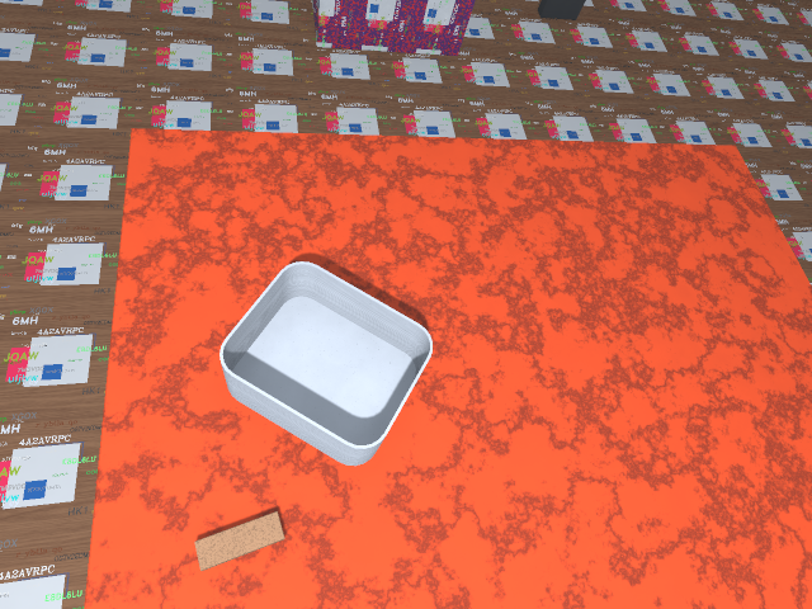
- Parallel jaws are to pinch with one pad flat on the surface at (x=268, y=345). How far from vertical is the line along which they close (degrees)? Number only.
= 0
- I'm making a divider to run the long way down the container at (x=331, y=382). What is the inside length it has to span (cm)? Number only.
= 21.8
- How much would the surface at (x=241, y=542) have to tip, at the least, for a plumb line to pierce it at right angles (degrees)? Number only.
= 0
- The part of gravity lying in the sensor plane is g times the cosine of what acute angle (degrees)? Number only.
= 60
